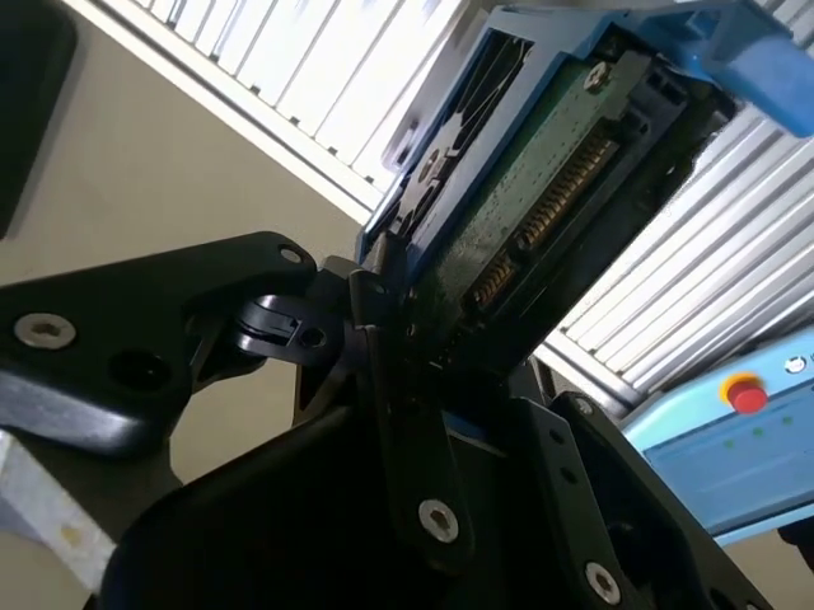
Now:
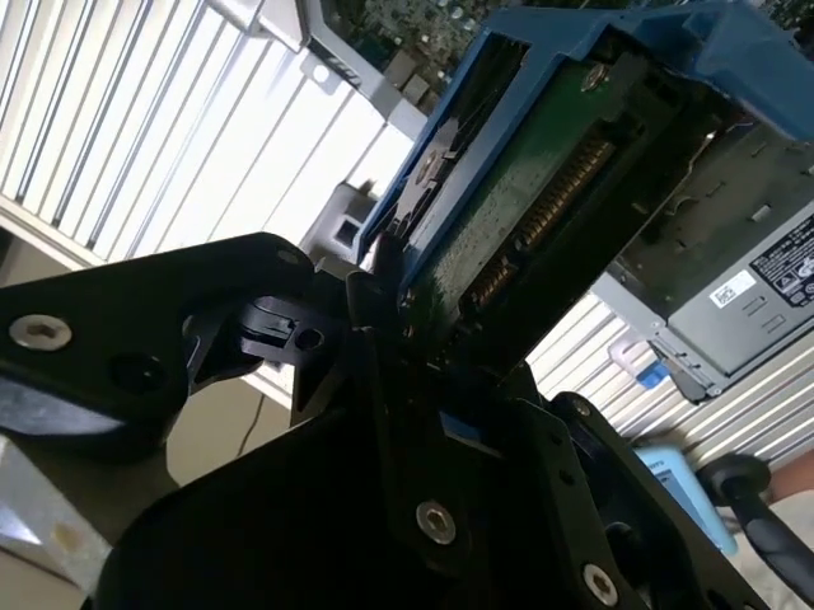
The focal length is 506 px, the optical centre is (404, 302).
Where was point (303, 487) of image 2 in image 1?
on the gripper
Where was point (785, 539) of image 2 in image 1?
out of view
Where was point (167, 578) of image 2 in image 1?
on the gripper
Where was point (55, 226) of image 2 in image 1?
out of view
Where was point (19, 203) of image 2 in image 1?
out of view
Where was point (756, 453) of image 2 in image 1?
out of view
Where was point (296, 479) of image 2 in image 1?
on the gripper
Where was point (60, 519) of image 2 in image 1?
on the gripper
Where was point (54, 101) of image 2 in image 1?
out of view
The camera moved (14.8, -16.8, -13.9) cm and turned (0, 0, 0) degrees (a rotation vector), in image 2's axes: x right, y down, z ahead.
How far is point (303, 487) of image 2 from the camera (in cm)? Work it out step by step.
Same point in image 1: it moves with the camera, so can't triangulate
Depth ~ 7.2 cm
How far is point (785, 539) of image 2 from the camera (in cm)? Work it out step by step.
Same point in image 1: out of view, so can't triangulate
Depth ~ 52.5 cm
